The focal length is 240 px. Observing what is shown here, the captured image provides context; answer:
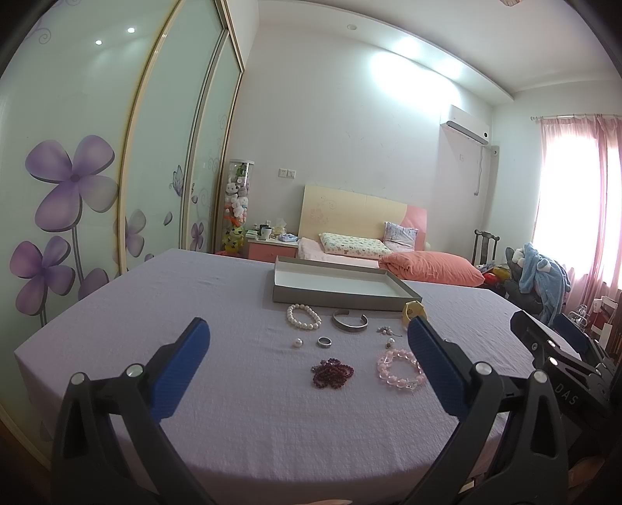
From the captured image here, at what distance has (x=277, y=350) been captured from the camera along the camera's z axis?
0.307m

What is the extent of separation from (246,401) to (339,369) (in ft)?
0.420

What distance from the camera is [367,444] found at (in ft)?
0.560

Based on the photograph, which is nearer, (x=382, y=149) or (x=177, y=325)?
(x=177, y=325)

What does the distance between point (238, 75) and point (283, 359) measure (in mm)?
2711

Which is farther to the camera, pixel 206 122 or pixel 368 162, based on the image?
pixel 368 162

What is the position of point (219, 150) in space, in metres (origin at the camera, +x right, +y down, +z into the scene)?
(-0.890, -1.020, 2.080)

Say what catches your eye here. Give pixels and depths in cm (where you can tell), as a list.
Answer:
- open silver cuff (350,323): 41.6 cm
- white pearl bracelet (303,317)
- single pearl (297,343): 32.1 cm
- wide table (163,311): 33.0 cm
- small silver ring (325,341)

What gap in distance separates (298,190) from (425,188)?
154.0cm

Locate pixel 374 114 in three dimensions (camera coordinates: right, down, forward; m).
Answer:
(0.737, -1.586, 2.320)

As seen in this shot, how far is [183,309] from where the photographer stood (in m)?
0.352

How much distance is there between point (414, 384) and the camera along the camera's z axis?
0.261 metres

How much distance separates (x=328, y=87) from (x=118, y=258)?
8.401ft

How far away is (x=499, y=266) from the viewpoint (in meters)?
2.016

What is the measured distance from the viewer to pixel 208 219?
2.127 m

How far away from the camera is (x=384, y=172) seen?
249.9 centimetres

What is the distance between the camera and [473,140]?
2.505 metres

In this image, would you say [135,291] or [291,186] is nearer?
[135,291]
